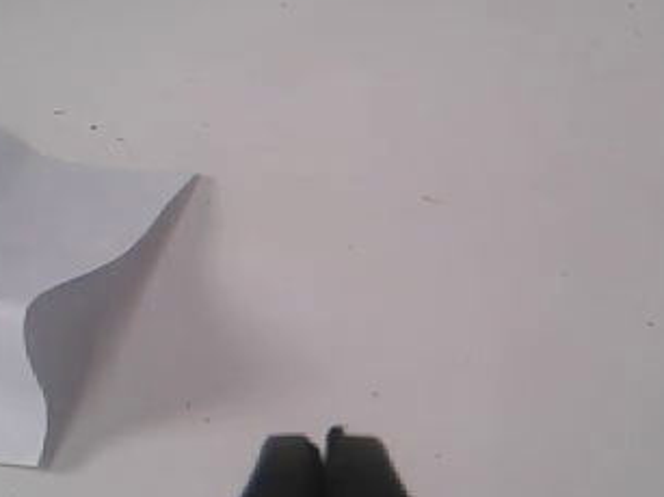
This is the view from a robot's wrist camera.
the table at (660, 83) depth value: 38.2cm
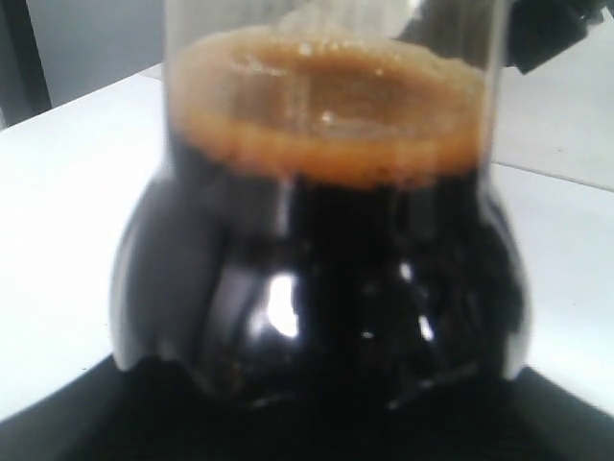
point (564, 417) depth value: 7.0cm
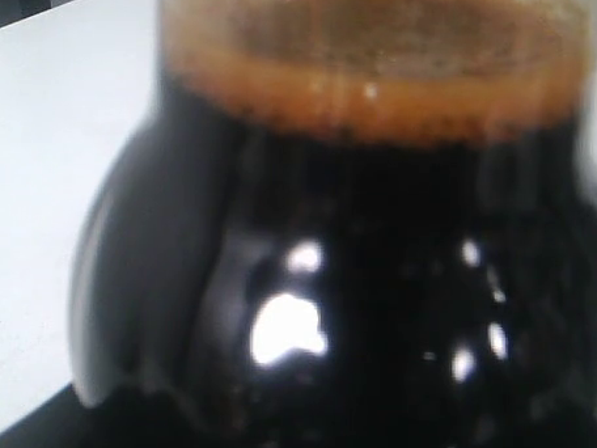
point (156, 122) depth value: 41.7cm
